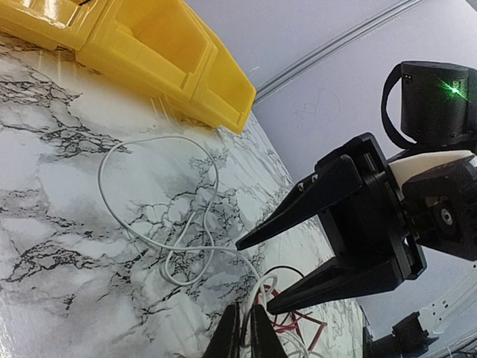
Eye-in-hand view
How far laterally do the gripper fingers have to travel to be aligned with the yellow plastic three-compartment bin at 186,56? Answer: 5.9 cm to the left
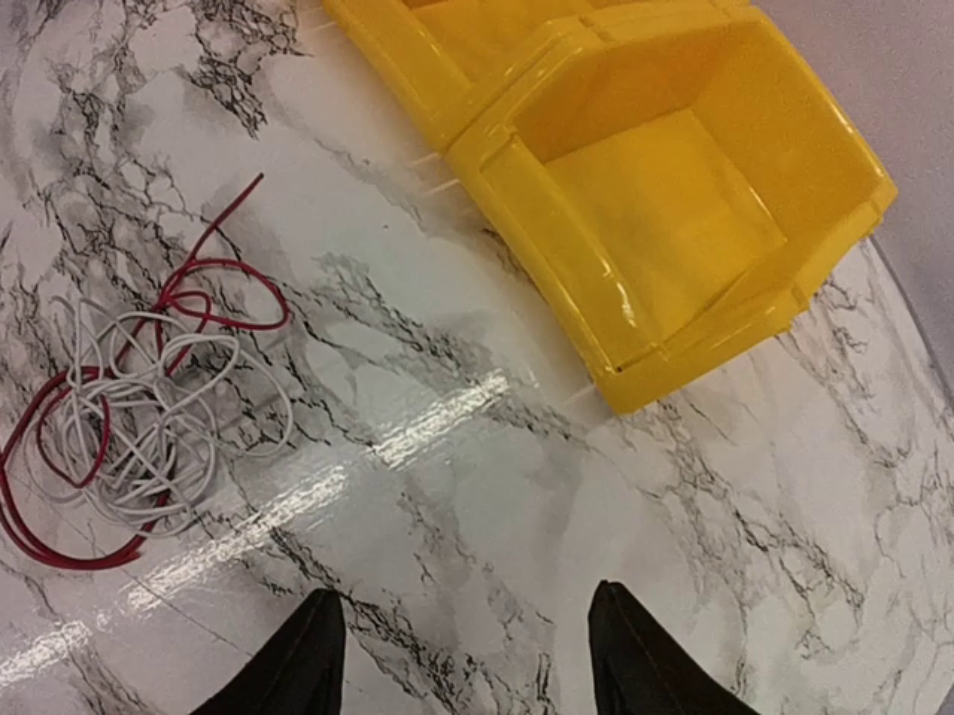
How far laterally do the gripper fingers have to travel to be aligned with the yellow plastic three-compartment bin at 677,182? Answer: 11.0 cm to the right
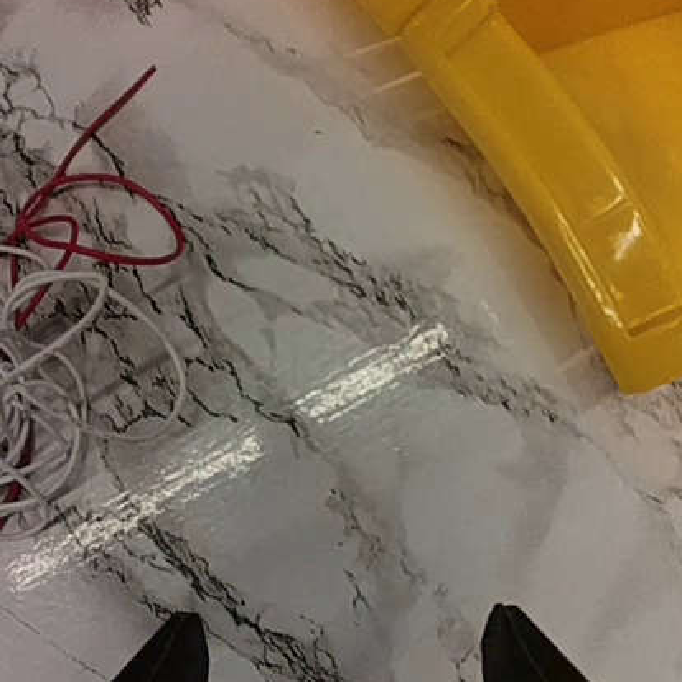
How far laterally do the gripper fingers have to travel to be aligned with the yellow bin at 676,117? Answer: 12.9 cm to the right
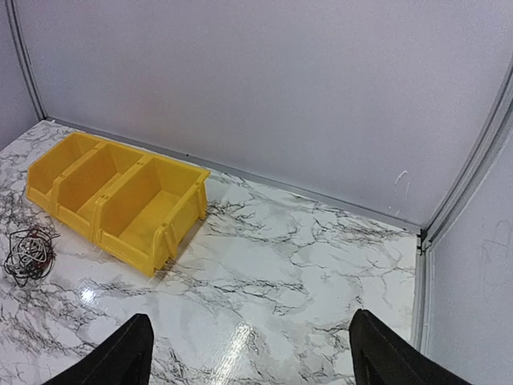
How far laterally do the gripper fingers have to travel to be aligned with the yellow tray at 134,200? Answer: 19.3 cm to the left
